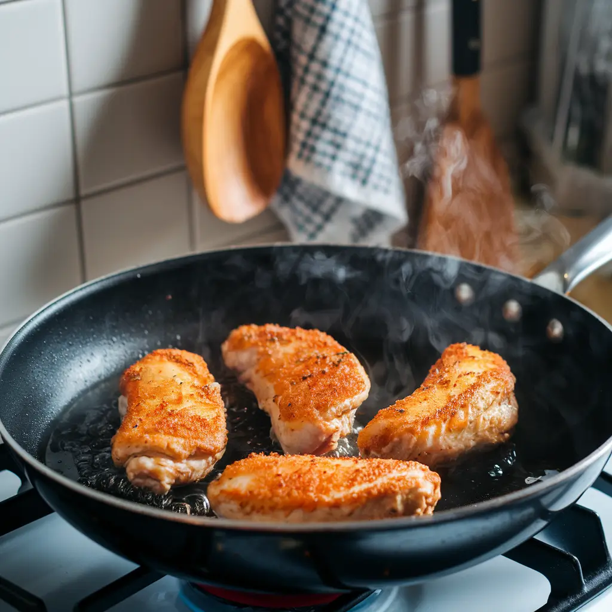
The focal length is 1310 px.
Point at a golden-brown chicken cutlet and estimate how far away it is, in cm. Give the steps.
Position in the image: (322, 488)
Endpoints: (208, 490), (439, 488)
Size in the image = √((439 - 208)² + (490 - 488)²) = 231 px
Real size ≈ 11.0 cm
Depth = focal length × real size / size in the image = 1310 × 11.0 / 231 = 62.4 cm
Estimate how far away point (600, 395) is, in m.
0.731
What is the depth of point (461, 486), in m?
0.681
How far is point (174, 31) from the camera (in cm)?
82.1
